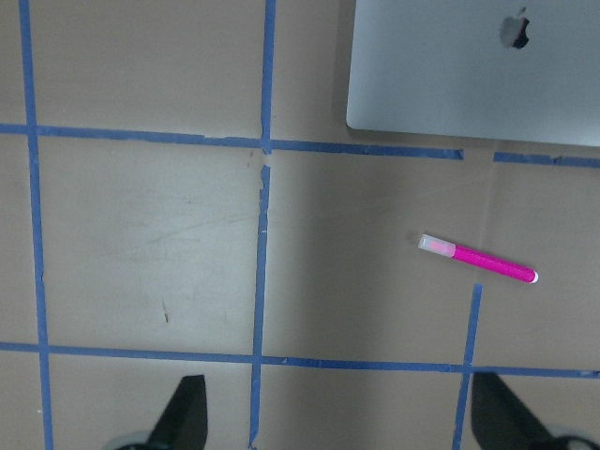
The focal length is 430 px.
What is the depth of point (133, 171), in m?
0.454
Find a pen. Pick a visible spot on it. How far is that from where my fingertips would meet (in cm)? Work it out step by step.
Where the fingertips would meet: pixel (336, 382), depth: about 16.0 cm
Pen: pixel (478, 260), depth: about 46.6 cm
Ahead = object depth - fingertip depth = 46.6 - 16.0 = 30.6 cm
Right of the fingertips: about 17.6 cm
Down from the fingertips: about -2.2 cm
Straight-line distance = sqrt(ahead^2 + right^2 + down^2) = sqrt(30.6^2 + 17.6^2 + (-2.2)^2) = 35.4 cm
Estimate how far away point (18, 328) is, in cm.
48.8
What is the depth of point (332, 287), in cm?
48.0
